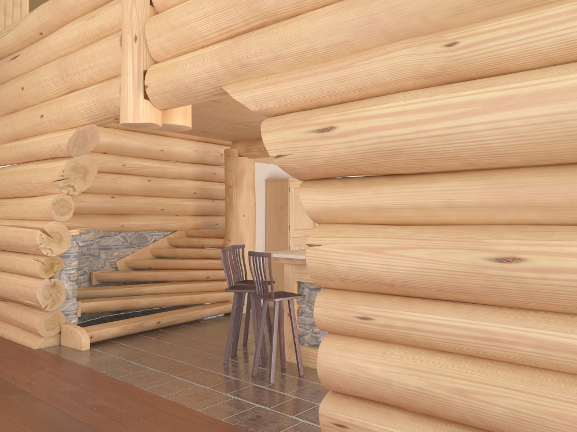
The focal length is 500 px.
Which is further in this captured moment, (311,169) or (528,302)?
(311,169)

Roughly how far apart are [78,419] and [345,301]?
2505 millimetres

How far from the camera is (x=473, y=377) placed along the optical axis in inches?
107

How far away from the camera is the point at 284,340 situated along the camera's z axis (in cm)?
585

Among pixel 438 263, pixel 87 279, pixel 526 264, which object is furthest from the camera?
pixel 87 279

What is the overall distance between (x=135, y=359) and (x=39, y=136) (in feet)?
10.3

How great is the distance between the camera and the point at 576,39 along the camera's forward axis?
8.06 feet

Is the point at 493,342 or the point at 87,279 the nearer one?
the point at 493,342

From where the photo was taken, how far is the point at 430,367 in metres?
2.90

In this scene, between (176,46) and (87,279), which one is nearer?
(176,46)

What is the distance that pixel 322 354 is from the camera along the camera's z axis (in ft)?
11.1

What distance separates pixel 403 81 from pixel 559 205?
118 cm

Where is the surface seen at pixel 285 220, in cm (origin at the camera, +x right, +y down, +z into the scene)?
(-5, 8, 916)

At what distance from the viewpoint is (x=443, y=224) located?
3.02m

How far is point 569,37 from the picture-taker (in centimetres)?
247

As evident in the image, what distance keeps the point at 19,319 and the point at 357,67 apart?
230 inches

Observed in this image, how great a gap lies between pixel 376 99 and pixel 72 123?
4188 mm

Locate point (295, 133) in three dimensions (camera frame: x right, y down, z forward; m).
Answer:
(0.05, -0.58, 3.49)

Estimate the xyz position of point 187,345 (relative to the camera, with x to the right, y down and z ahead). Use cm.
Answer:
(-132, 170, 652)

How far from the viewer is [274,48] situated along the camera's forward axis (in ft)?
12.2

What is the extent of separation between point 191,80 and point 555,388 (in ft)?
11.6

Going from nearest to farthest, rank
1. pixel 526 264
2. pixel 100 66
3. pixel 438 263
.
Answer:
pixel 526 264 < pixel 438 263 < pixel 100 66

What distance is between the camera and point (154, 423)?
405 centimetres
